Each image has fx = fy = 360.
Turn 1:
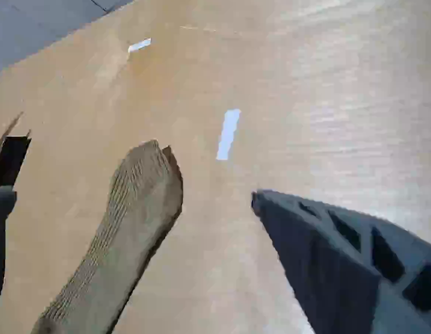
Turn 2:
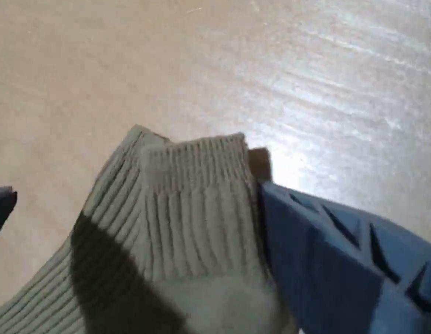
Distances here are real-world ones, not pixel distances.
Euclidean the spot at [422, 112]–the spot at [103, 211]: 4.4 inches
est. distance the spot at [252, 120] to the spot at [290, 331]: 2.6 inches
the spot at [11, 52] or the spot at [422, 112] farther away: The spot at [11, 52]
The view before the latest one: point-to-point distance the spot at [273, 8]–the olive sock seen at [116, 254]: 10.1 inches
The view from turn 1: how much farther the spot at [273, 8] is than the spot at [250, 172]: 1.7 inches
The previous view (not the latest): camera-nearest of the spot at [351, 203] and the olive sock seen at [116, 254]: The spot at [351, 203]
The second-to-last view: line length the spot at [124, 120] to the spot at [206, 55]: 4.8 inches
